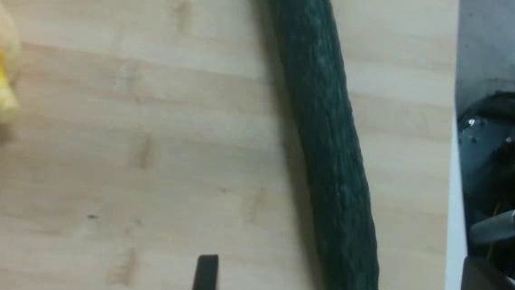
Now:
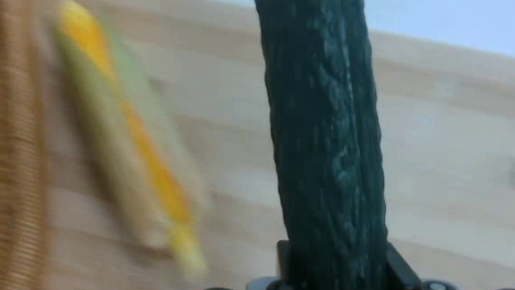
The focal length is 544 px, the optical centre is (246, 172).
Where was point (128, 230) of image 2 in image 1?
out of view
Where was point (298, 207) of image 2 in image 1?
moved
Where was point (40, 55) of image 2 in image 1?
out of view
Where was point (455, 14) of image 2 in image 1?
out of view
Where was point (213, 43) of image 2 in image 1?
out of view
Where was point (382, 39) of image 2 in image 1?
out of view
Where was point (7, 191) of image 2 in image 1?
out of view
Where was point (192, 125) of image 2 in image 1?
out of view
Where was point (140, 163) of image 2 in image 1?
out of view
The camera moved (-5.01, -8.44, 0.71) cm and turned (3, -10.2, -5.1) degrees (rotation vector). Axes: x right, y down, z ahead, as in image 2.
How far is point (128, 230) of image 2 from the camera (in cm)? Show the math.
Match in image 1: out of view, so can't triangulate
Depth by eye: about 36.3 cm
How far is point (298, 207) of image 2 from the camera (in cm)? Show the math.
Match in image 1: it moved, so can't triangulate
Depth by eye: about 14.8 cm
